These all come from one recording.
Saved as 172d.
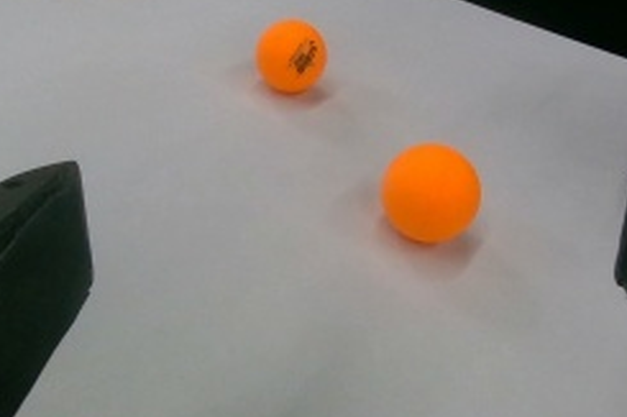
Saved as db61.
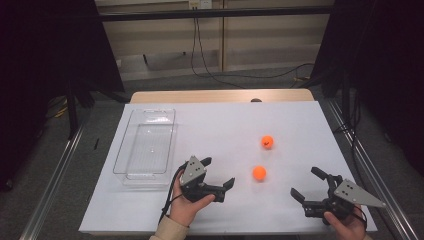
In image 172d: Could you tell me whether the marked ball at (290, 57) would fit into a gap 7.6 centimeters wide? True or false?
true
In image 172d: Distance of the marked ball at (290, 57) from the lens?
I'd say 29.6 centimeters.
